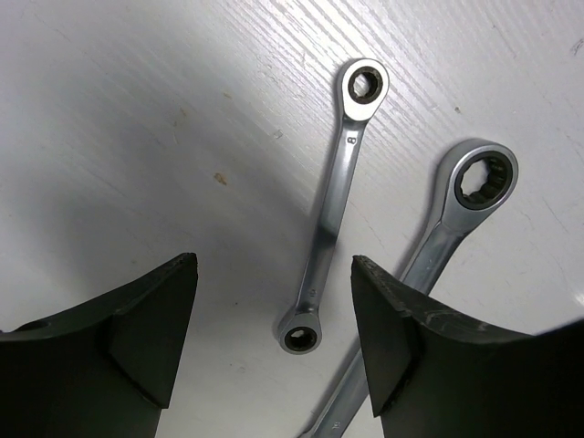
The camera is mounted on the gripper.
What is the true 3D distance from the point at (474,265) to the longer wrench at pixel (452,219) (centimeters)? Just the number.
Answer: 3.8
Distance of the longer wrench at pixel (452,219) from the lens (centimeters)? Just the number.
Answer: 15.7
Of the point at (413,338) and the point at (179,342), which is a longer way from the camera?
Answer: point at (179,342)
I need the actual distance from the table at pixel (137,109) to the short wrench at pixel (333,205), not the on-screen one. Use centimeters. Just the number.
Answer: 8.6
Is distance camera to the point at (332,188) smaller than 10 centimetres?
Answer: Nope
